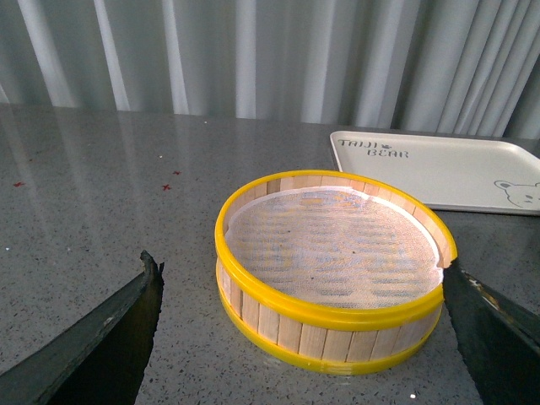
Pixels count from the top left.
Input: How far is the bamboo steamer displaced sideways from the gripper fingers?
A) left 2.6 centimeters B) right 2.6 centimeters
Output: B
Input: What's the approach distance from the fingertips to the bamboo steamer?
A) 8.0 centimeters B) 14.2 centimeters
Output: A
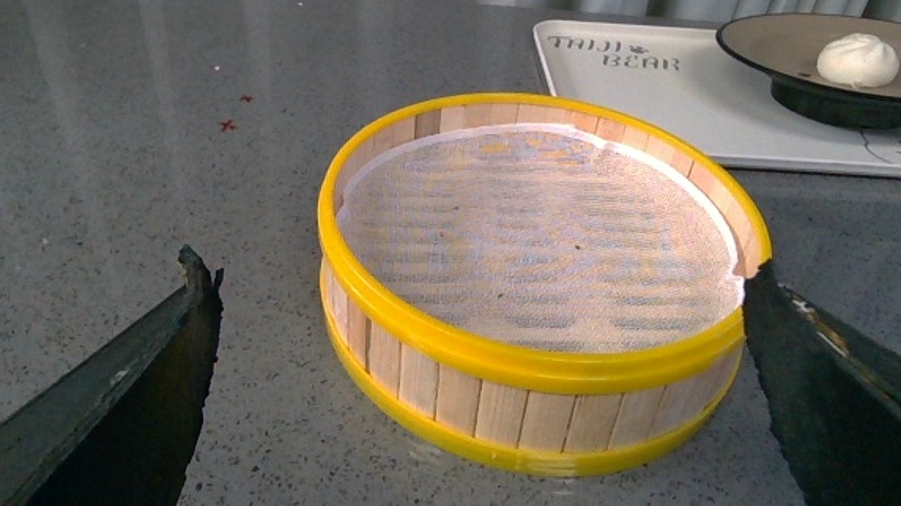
Input: How far is the bamboo steamer displaced sideways from the gripper fingers?
A) left 2.3 centimeters B) right 2.3 centimeters
Output: B
Input: What's the approach distance from the fingertips to the bamboo steamer?
A) 14.1 centimeters B) 8.1 centimeters
Output: B
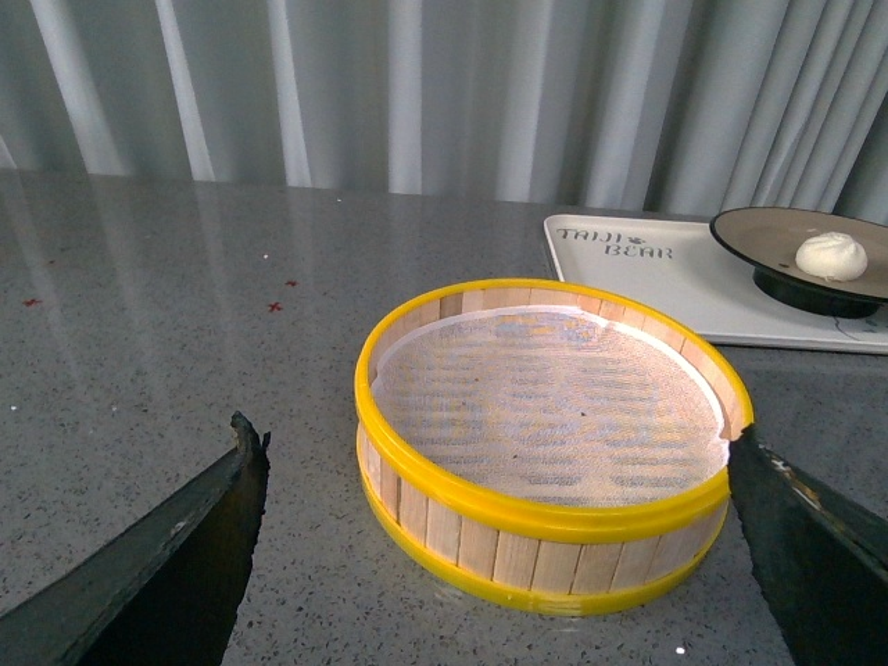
Input: How far is the bamboo steamer displaced sideways from the gripper fingers?
A) left 2.4 centimeters B) right 2.4 centimeters
Output: B
Input: What's the approach distance from the fingertips to the bamboo steamer?
A) 4.0 centimeters B) 8.1 centimeters
Output: B
